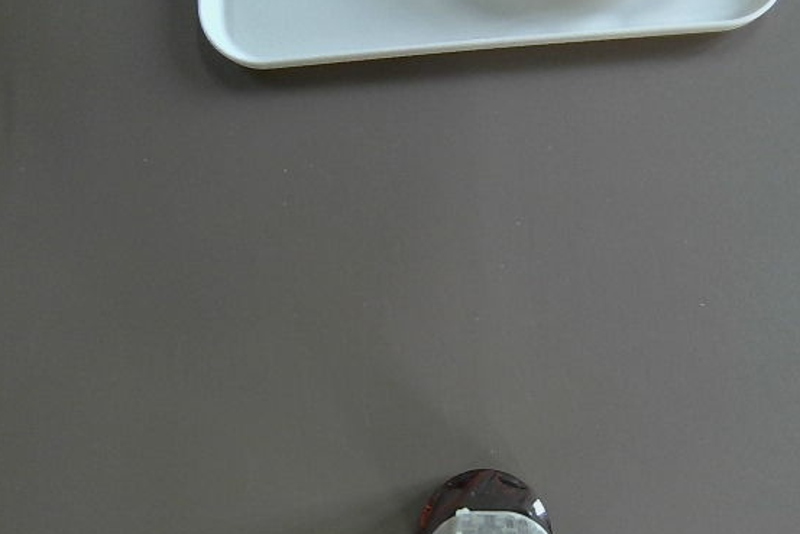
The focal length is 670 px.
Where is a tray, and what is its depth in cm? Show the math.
Position in the image: (264, 19)
Edges: (200, 20), (752, 20)
Apparent size = 752 - 200 = 552 px
True size ≈ 28.9 cm
Distance = focal length · true size / apparent size = 670 · 28.9 / 552 = 35.1 cm
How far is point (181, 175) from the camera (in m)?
0.36
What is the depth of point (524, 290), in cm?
34.6
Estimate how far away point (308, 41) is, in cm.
36.0
